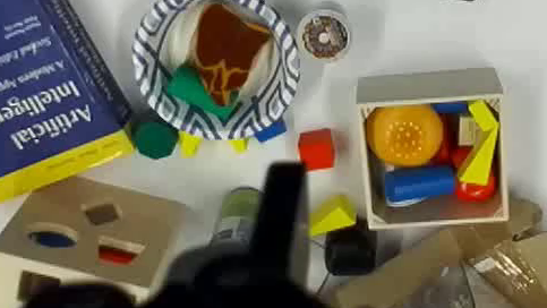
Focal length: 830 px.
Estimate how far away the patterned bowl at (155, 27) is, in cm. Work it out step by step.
True size: about 15.3 cm
Edges: (132, 53), (299, 70)
Apparent size = sqrt((299 - 132)^2 + (70 - 53)^2) = 168 px
Distance = focal length * true size / apparent size = 830 * 15.3 / 168 = 75.6 cm
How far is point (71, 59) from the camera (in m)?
0.737
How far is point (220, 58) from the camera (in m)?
0.752
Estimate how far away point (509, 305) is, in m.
0.861
